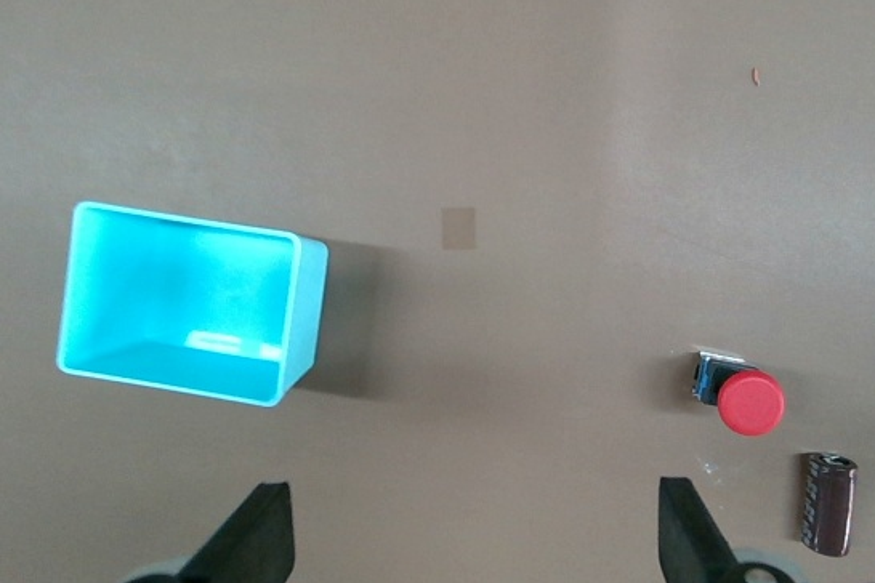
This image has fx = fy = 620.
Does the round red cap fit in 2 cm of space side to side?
Nope.
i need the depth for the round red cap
Approximately 35.8 cm.
